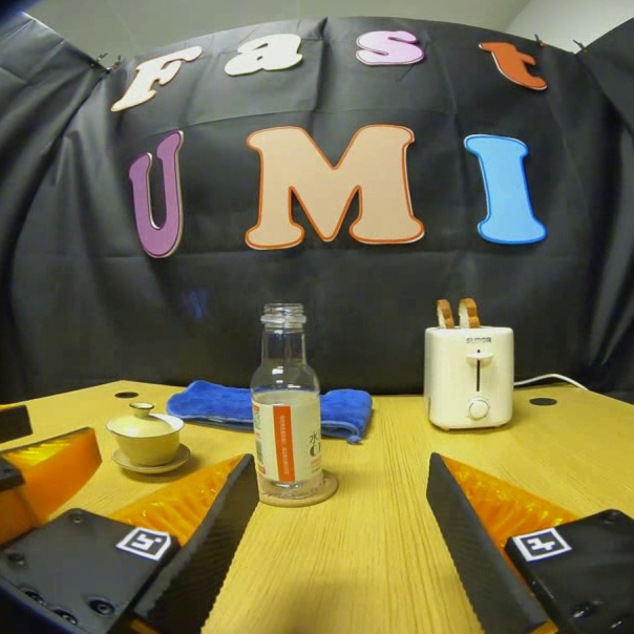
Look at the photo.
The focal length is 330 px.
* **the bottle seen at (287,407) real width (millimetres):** 61
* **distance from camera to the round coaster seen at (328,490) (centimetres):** 30.3
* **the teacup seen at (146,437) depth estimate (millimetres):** 288
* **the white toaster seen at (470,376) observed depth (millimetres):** 478
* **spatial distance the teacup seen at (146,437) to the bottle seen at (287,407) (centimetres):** 17.1
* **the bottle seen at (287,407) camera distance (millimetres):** 279
